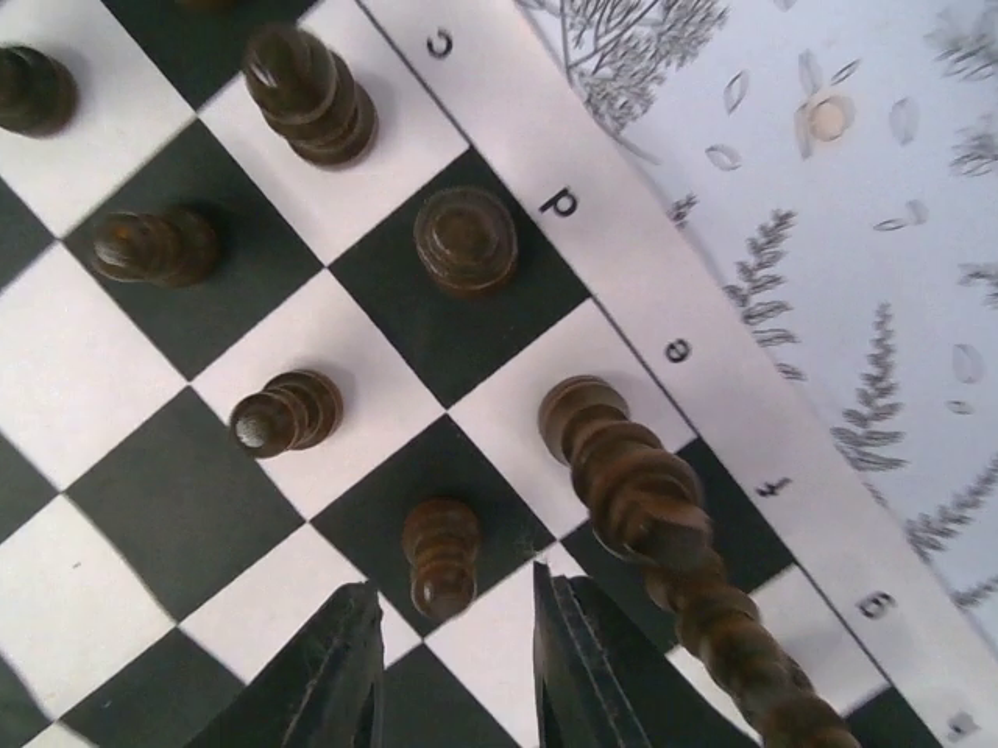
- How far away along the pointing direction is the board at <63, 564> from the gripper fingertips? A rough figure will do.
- 4 cm
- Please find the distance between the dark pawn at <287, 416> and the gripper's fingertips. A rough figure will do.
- 4 cm
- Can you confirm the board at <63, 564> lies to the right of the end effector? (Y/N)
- N
